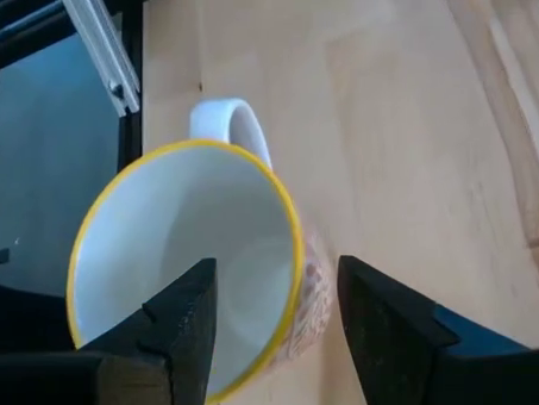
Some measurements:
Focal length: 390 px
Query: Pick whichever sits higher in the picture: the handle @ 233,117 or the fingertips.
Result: The handle @ 233,117
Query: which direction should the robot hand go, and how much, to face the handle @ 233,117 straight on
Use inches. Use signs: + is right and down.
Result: -0.6, -1.4
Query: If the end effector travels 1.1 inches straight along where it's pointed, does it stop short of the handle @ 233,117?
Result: Yes
